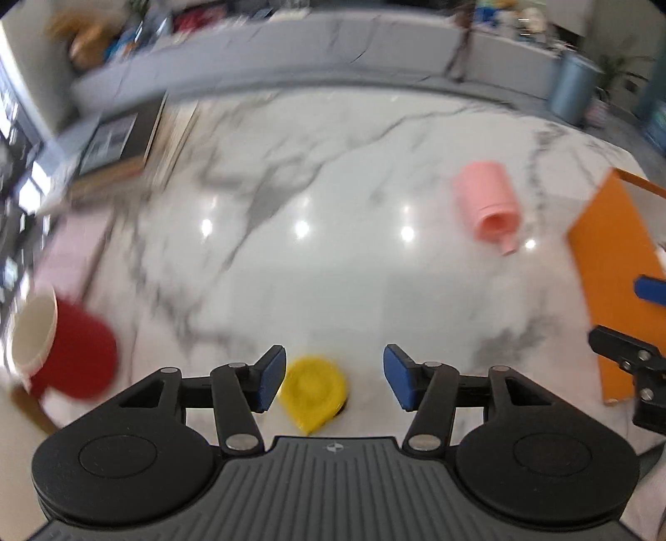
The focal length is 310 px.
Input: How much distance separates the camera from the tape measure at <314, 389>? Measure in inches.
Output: 8.5 in.
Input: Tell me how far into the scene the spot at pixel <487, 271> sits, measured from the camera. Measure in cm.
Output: 28.4 cm.
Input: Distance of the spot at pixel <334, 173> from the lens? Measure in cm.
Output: 35.6 cm.
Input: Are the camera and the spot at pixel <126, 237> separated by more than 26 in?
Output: No.
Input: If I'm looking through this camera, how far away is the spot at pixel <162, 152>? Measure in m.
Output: 0.382 m.
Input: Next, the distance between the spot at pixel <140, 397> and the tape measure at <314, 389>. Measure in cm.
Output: 15.4 cm.
